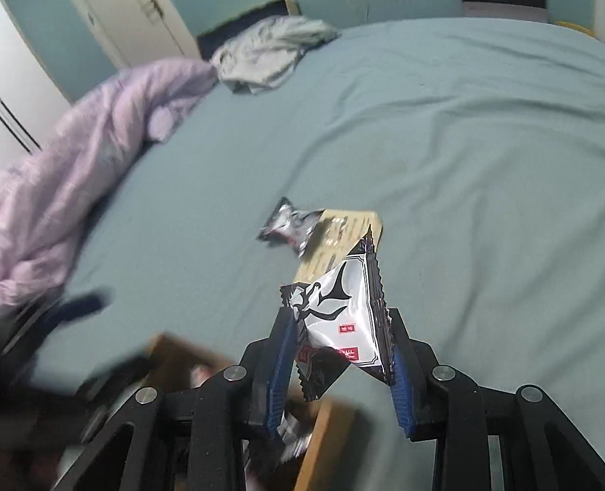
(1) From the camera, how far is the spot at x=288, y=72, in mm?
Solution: 595
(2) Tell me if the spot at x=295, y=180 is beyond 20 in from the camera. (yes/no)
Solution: no
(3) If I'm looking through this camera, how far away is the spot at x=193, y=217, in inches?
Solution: 16.9
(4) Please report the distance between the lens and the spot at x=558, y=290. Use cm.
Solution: 18.6
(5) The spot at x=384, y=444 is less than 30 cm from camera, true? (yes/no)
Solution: yes
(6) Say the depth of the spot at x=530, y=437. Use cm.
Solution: 4.3
